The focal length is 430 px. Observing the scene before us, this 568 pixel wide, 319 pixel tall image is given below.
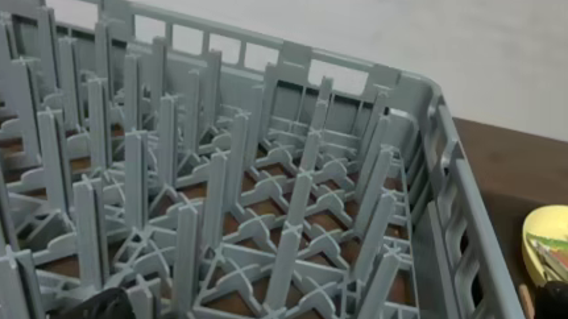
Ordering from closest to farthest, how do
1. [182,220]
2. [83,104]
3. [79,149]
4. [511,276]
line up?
[182,220] → [511,276] → [79,149] → [83,104]

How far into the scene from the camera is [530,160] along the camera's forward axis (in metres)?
0.536

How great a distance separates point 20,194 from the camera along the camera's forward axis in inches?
12.86

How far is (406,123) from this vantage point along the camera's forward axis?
0.444 meters

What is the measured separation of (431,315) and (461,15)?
1.383 ft

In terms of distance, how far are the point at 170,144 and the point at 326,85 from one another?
17.6 centimetres

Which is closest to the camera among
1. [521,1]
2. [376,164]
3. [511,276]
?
[376,164]

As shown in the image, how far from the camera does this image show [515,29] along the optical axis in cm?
53.5

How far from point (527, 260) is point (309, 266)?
0.615ft

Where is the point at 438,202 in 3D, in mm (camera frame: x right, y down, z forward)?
(114, 32, 307)

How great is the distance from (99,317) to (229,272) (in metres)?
0.208

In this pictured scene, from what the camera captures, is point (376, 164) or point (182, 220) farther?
point (376, 164)

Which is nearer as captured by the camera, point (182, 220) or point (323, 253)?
point (182, 220)

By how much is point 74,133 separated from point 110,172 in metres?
0.083

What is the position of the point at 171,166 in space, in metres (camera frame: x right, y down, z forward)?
(-0.088, 0.006, 0.352)

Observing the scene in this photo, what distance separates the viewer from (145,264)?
28.5 centimetres

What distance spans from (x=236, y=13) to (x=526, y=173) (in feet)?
1.392

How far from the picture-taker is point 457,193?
27.6 centimetres

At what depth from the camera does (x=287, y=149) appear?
0.427 m

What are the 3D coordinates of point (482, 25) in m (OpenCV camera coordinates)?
(0.263, -0.177, 0.538)

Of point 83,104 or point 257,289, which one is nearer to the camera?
point 257,289

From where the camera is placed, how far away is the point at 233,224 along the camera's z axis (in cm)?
33.9

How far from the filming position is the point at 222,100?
0.474 m
